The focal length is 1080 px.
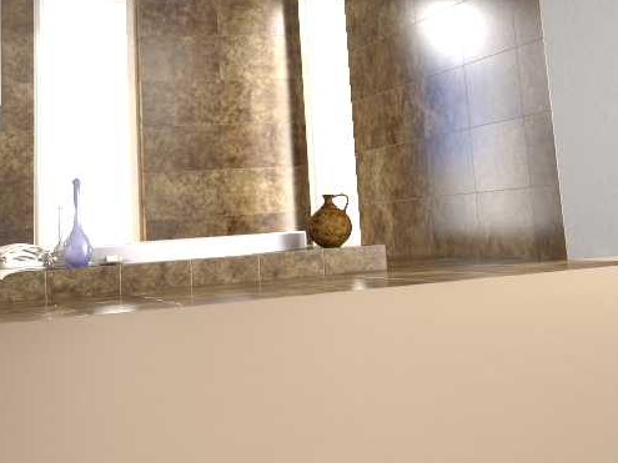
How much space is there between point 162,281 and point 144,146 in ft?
11.0

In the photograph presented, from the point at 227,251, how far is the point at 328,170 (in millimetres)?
2718

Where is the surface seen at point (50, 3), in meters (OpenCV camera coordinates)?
(-2.00, -1.74, 8.19)

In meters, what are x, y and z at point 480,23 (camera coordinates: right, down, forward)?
(0.94, -1.13, 5.82)

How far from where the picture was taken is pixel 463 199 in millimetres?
6186

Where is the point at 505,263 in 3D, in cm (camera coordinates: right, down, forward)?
(94, 15, 529)

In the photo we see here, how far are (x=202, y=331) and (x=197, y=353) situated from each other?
52cm

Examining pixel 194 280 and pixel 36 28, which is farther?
pixel 36 28

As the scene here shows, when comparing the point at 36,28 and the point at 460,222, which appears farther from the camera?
the point at 36,28

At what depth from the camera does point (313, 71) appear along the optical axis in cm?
825

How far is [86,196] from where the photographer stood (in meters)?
8.25

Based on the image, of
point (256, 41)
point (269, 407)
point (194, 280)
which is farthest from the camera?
point (256, 41)

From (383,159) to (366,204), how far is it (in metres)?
0.46

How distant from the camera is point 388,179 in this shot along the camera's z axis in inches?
282

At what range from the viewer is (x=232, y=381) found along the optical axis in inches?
76.3

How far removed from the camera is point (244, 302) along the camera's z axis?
3898 mm

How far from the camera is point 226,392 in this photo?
1.81 metres

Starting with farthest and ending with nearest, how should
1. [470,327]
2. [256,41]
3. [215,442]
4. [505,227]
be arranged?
[256,41] → [505,227] → [470,327] → [215,442]

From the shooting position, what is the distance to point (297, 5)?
8662mm

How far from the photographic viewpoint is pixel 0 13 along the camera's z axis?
807 centimetres

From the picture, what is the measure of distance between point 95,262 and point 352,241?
3.74 metres

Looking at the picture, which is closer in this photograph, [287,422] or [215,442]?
[215,442]

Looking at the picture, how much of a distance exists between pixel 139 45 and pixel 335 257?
3637 millimetres
